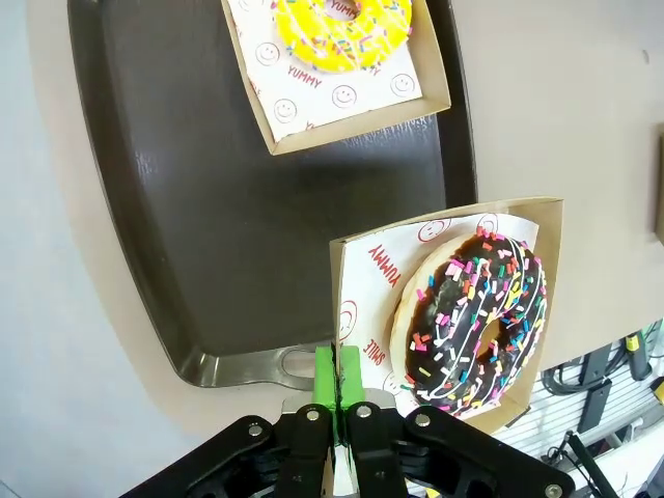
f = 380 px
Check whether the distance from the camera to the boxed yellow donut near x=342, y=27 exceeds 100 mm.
yes
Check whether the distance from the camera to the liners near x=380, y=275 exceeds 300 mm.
no
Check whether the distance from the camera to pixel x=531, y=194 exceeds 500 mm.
no
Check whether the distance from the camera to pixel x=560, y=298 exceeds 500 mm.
no
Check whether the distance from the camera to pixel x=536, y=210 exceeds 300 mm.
no
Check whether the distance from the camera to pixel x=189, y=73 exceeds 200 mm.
yes
